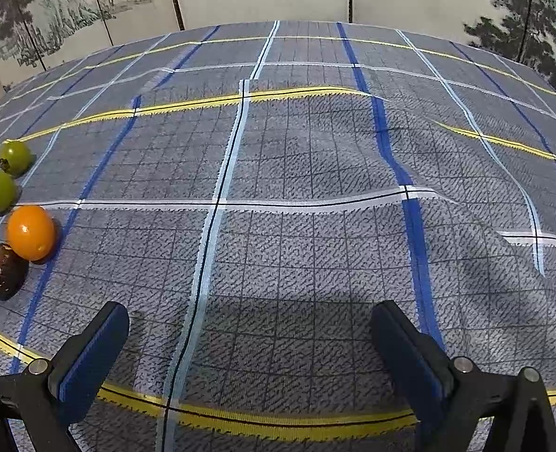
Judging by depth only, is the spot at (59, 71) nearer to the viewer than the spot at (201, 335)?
No.
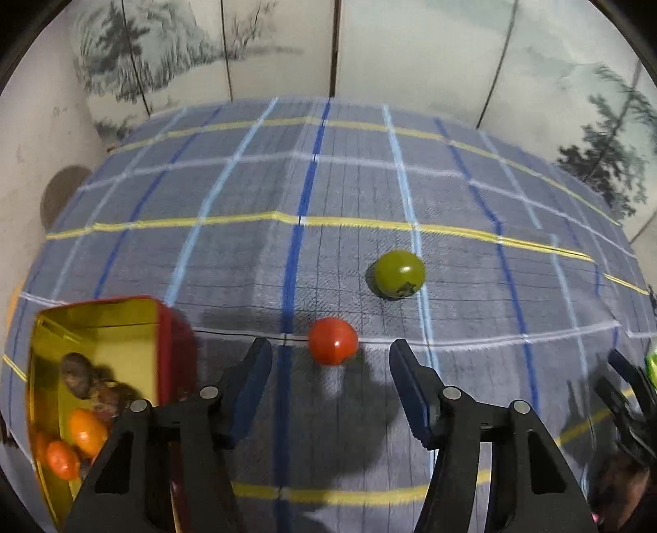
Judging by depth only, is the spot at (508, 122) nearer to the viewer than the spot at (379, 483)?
No.
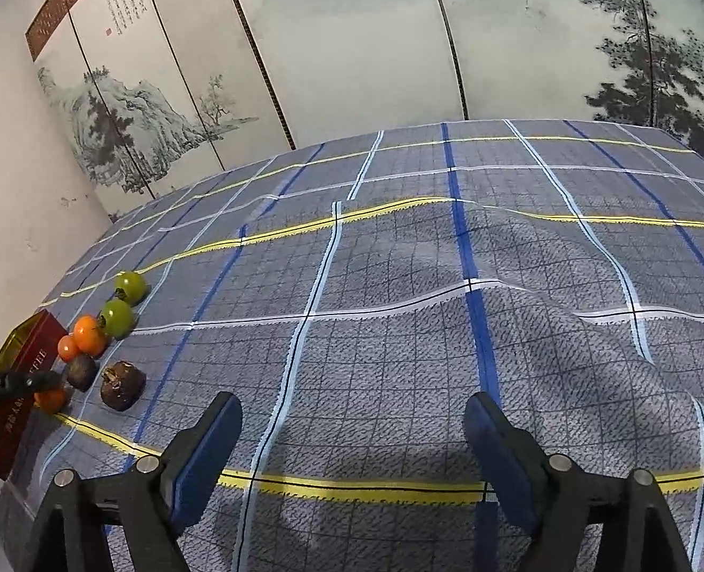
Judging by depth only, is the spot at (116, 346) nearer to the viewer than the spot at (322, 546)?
No.
